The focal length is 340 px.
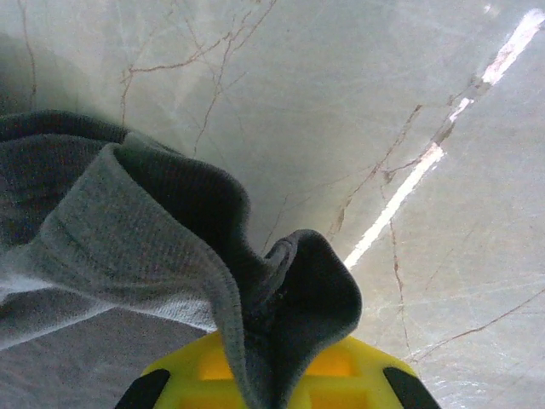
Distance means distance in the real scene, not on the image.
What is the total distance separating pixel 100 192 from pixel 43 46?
0.039m

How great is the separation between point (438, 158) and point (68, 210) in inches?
3.54

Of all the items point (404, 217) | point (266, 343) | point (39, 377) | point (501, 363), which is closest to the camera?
point (266, 343)

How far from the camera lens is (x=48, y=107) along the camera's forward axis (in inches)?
3.55

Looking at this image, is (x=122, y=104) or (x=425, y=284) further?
(x=425, y=284)

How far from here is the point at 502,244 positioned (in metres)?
0.094

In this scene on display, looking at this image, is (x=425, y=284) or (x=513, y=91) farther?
(x=425, y=284)

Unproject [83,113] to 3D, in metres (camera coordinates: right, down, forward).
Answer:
(-0.050, -0.025, 0.090)

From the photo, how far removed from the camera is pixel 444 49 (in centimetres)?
7.0

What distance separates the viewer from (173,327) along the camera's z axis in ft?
0.425

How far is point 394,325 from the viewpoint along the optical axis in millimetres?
119

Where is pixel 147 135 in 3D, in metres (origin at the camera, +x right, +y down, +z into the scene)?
(-0.033, -0.019, 0.091)

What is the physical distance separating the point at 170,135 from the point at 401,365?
0.249 feet

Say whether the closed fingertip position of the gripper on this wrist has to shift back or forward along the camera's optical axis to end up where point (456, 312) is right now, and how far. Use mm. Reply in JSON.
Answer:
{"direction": "forward", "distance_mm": 19}

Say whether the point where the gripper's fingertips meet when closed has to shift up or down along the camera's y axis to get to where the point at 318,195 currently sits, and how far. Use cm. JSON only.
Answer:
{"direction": "up", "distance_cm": 3.8}

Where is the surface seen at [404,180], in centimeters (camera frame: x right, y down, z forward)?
(3.6, -0.7, 8.8)

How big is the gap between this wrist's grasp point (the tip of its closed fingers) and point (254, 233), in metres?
0.030

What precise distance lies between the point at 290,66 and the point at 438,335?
106 millimetres

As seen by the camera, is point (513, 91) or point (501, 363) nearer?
point (513, 91)

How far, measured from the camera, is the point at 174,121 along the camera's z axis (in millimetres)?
87

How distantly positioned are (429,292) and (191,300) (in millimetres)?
78

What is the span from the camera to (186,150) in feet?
0.300

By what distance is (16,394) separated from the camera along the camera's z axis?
0.531ft

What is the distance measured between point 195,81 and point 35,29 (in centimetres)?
4.0

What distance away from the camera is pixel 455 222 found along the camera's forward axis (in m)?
0.093

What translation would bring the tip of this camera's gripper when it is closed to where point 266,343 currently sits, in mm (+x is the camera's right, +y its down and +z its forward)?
(-2, -5, -21)

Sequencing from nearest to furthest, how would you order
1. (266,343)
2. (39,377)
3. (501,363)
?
(266,343) < (501,363) < (39,377)
